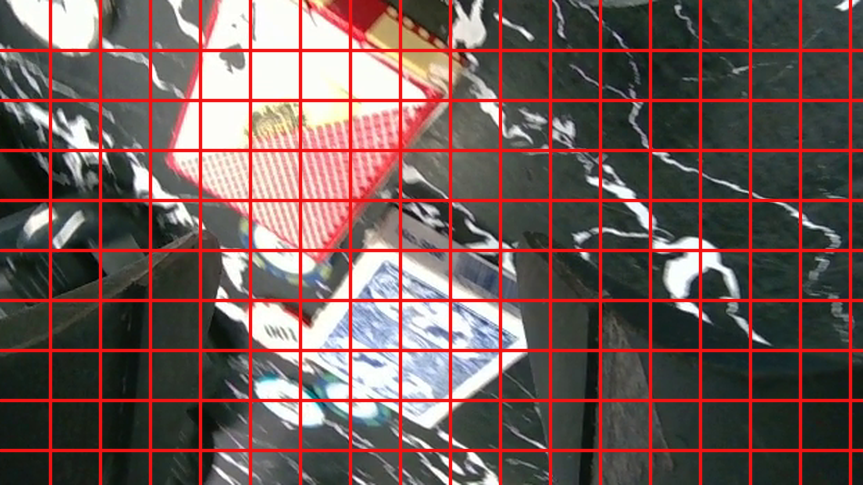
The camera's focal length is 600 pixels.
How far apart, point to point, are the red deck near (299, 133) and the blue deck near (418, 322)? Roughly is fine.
About 85 millimeters
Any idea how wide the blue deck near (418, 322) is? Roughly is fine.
About 67 millimeters
